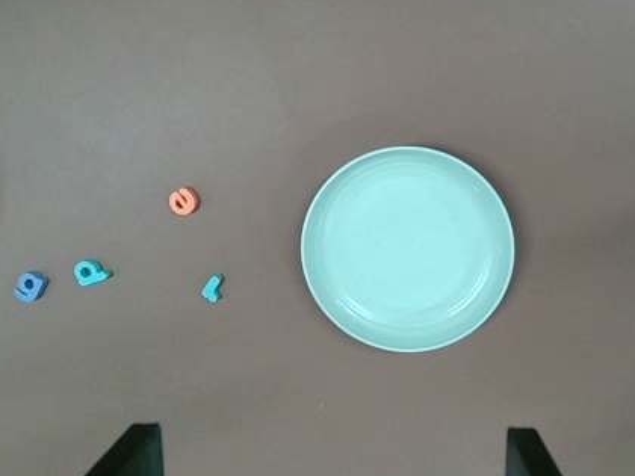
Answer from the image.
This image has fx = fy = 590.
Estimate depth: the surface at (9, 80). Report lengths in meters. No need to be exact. 0.60 meters
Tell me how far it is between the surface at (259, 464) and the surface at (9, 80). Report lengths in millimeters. 470 millimeters
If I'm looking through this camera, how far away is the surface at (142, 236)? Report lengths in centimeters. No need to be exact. 61 centimeters
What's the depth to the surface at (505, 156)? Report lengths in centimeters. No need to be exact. 53 centimeters
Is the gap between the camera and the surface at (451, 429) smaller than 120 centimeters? yes
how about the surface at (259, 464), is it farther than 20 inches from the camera yes
